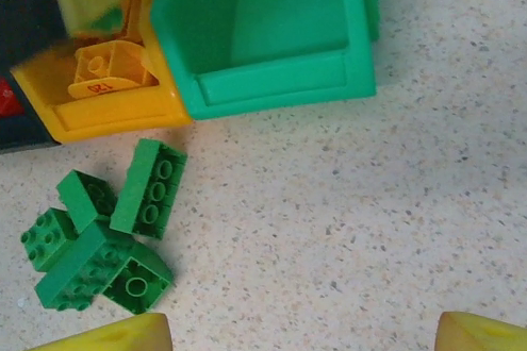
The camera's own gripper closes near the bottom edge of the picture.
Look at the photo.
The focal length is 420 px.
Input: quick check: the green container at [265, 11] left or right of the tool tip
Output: Left
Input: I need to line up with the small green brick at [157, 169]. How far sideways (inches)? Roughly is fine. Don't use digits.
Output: Four inches to the left
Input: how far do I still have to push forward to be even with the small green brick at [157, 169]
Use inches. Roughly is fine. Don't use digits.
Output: Seven inches
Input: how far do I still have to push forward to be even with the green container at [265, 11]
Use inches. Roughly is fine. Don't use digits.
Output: Ten inches
